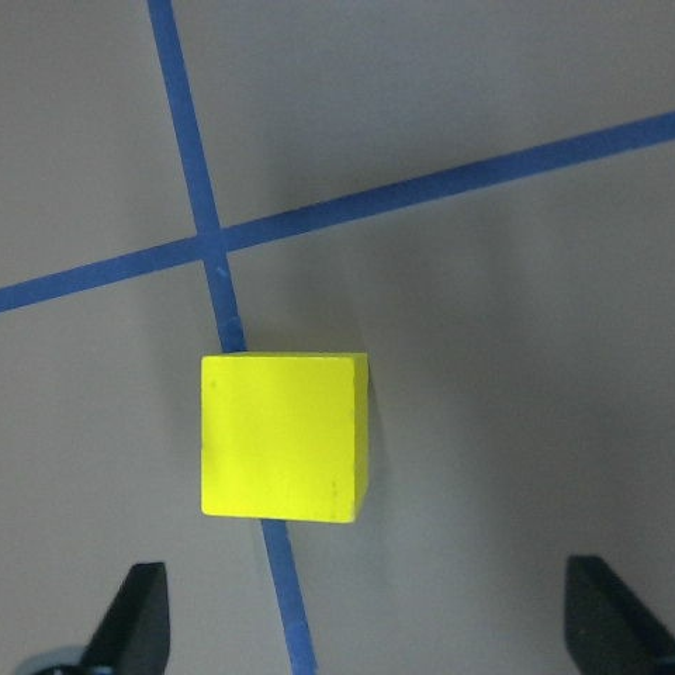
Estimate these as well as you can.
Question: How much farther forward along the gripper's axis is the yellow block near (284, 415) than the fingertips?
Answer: Roughly 47 mm.

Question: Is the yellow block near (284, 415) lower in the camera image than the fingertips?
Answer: No.

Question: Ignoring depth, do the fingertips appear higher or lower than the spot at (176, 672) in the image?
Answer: Higher.

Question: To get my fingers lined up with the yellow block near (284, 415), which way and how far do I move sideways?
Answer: 21 mm to the left.

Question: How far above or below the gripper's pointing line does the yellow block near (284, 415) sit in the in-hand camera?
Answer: 29 mm up.

